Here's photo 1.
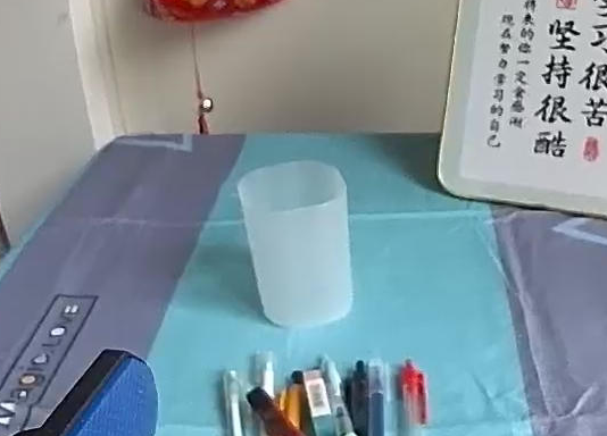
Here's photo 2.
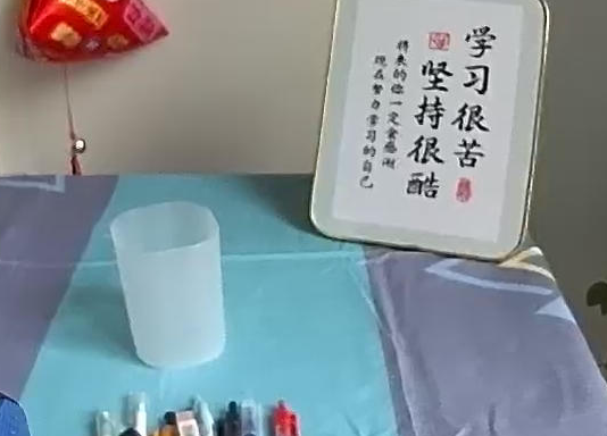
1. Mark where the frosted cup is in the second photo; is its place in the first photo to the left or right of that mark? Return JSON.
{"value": "right"}
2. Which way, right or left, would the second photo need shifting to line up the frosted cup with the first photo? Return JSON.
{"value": "right"}
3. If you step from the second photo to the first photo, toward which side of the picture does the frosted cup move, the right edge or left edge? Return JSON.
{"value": "right edge"}
